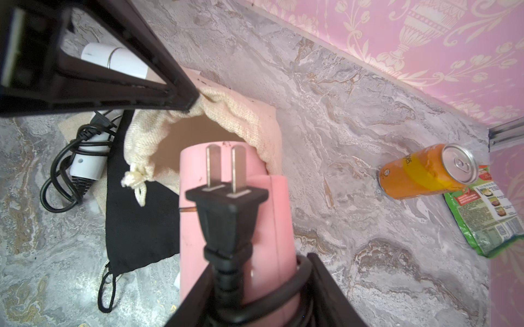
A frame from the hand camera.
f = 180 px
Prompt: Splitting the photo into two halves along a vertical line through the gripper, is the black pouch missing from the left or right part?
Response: Right

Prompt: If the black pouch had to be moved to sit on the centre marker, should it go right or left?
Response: Right

